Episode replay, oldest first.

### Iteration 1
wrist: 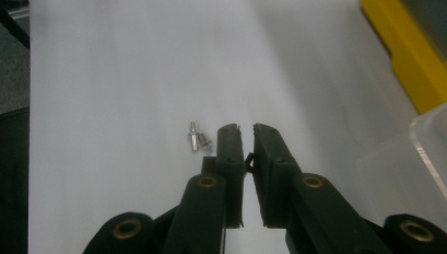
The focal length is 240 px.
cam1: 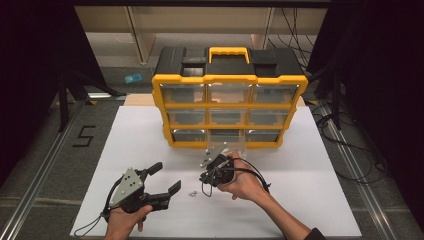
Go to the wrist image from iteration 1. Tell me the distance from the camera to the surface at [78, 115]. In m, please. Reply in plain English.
Relative to the camera, the surface at [78, 115] sits at a depth of 0.183 meters.


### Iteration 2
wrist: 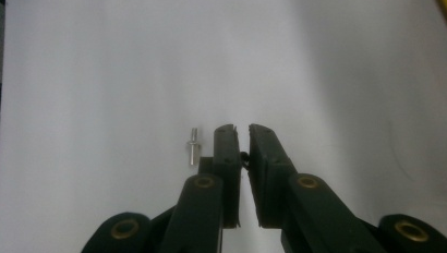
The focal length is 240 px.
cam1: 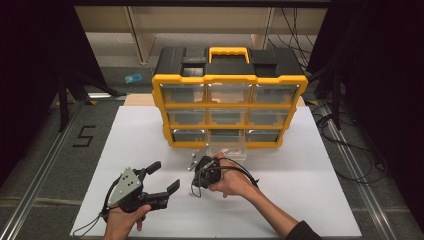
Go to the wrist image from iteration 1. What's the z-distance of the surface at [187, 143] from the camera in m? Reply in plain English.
The distance between the lens and the surface at [187, 143] is 0.176 meters.

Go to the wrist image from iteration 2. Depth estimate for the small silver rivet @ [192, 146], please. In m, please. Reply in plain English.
The estimated depth of the small silver rivet @ [192, 146] from the camera is 0.139 meters.

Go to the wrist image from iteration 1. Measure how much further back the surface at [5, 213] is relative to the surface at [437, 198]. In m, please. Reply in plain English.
The front-to-back separation from the surface at [437, 198] back to the surface at [5, 213] is 0.062 meters.

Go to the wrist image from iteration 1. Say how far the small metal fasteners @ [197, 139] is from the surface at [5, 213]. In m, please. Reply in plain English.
The vector from the small metal fasteners @ [197, 139] to the surface at [5, 213] has a length of 0.202 meters.

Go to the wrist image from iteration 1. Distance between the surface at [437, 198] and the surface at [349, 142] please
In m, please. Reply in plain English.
Measured point to point, the surface at [437, 198] and the surface at [349, 142] are 0.065 meters apart.

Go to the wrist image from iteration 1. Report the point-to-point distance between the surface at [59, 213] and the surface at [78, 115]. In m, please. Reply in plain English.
The actual distance between the surface at [59, 213] and the surface at [78, 115] is close to 0.072 meters.

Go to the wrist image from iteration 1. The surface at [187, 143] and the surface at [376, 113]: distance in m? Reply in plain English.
The distance of the surface at [187, 143] from the surface at [376, 113] is about 0.148 meters.

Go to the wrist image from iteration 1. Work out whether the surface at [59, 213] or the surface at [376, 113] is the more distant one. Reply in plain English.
Of the surface at [59, 213] and the surface at [376, 113], the one with the larger depth is the surface at [376, 113].

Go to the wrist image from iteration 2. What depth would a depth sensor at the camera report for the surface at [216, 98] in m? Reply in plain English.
The camera is separated from the surface at [216, 98] by 0.147 meters.

